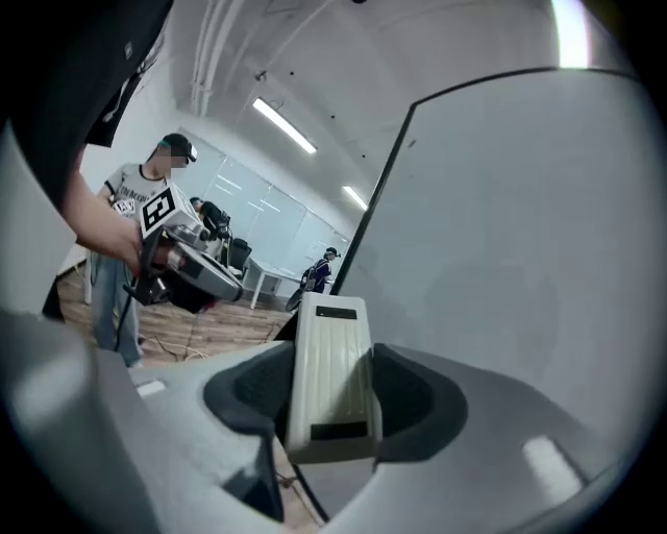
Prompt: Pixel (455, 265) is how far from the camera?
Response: In camera coordinates, pixel (455, 265) has a depth of 15 cm.

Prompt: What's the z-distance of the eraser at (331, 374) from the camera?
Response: The eraser at (331, 374) is at a depth of 9 cm.

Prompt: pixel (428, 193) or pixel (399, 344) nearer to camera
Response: Depth-wise, of pixel (428, 193) and pixel (399, 344), the nearer is pixel (399, 344).

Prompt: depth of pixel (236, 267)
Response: In camera coordinates, pixel (236, 267) has a depth of 292 cm.

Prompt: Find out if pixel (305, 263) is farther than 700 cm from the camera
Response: no

